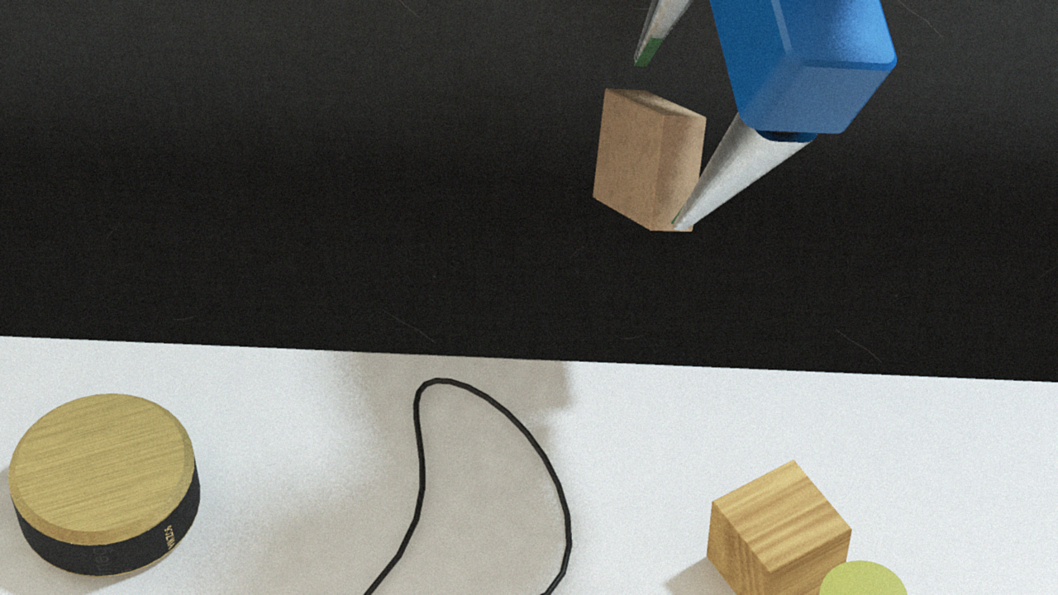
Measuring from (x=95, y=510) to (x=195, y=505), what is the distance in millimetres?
51

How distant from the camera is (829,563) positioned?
1.04 m

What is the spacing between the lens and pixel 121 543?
3.436 feet

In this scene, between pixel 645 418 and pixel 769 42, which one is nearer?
pixel 769 42

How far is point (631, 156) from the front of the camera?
1.08 m

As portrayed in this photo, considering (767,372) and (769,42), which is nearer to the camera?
(769,42)

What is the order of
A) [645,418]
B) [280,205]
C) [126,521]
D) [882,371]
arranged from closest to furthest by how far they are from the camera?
[126,521] → [645,418] → [280,205] → [882,371]

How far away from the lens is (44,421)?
3.553 feet

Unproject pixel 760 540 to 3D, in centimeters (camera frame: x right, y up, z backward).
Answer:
(10.2, -10.7, -102.9)

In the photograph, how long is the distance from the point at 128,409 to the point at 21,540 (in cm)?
7.8

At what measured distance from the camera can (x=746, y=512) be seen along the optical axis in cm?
103.8

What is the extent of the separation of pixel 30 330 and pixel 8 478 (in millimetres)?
285

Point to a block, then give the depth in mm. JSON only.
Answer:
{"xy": [776, 535], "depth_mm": 1031}

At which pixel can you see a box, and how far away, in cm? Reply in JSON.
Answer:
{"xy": [647, 157], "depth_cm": 106.4}

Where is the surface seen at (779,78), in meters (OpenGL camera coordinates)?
(0.099, 0.086, -0.919)

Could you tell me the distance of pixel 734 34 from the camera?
0.95 meters

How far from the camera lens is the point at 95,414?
108.5 centimetres

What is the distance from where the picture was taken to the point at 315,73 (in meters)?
1.17

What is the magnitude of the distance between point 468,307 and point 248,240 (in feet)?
0.42
